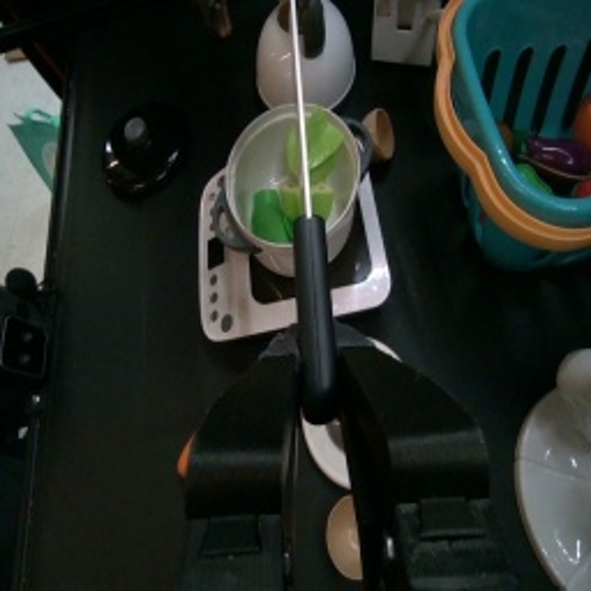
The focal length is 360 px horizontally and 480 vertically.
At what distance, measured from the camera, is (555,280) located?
0.769ft

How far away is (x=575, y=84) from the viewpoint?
0.790ft

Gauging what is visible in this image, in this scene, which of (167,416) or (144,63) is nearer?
(167,416)

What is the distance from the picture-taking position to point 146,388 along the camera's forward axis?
0.796 feet

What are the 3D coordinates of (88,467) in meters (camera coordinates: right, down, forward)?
(-0.133, 0.083, 0.229)

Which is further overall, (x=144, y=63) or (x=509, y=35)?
(x=144, y=63)

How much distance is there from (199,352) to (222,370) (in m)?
0.020

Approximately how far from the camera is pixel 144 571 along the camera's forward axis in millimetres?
206

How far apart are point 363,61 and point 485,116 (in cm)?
16.2

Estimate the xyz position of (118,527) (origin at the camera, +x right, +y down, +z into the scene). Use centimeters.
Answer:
(-10.7, 10.5, 21.6)

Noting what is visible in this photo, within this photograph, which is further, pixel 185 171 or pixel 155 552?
pixel 185 171

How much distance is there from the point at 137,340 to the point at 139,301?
2.3 cm

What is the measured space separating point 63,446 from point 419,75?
34.3 centimetres

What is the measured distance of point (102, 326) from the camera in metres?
0.261

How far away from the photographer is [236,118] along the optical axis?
31.3 centimetres

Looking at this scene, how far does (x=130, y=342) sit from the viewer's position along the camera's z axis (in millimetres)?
255

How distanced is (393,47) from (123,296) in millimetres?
254

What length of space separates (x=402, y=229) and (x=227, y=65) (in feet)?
0.671

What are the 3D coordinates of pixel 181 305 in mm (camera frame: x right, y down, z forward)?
(-83, 7, 260)

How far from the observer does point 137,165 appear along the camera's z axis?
11.45 inches

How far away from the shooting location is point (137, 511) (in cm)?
21.8
